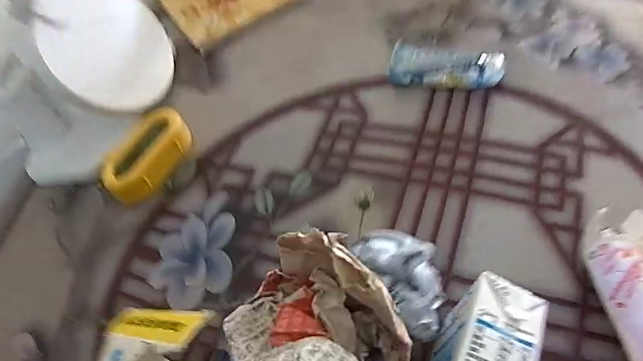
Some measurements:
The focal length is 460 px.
**Someone behind the camera is looking at the blue wrapper. Which way should they turn their head to see the white lamp, right or left?**
left

**Moving sideways, through which edge could the white lamp leave the frame after the shorter trip: right or left?**
left

**If this photo were mirrored left to right, would the yellow holder at (144,154) end up on the right half?**
yes

